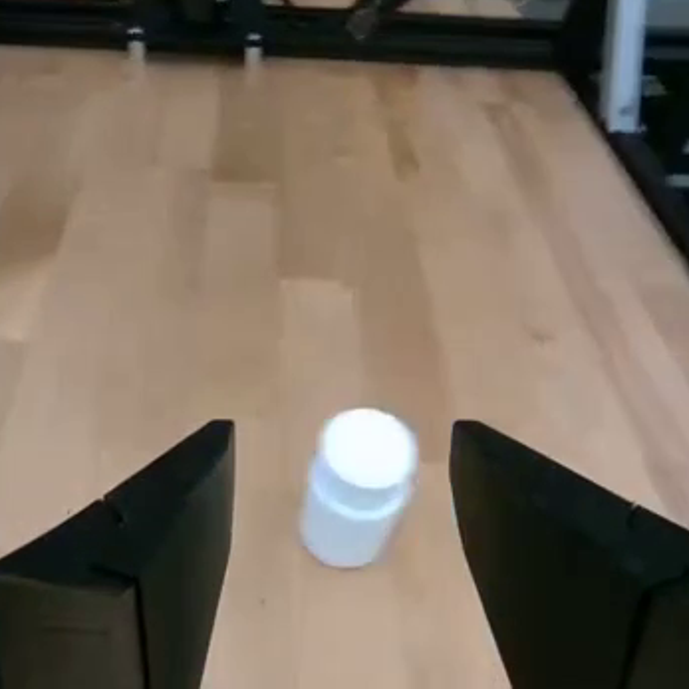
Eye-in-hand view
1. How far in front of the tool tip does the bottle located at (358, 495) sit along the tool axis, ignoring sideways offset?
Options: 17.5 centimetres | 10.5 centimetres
10.5 centimetres
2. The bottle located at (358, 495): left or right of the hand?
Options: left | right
right
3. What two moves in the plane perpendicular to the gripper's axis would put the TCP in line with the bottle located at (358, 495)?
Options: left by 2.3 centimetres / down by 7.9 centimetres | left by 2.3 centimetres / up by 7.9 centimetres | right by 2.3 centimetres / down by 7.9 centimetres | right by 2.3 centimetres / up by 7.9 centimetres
right by 2.3 centimetres / down by 7.9 centimetres
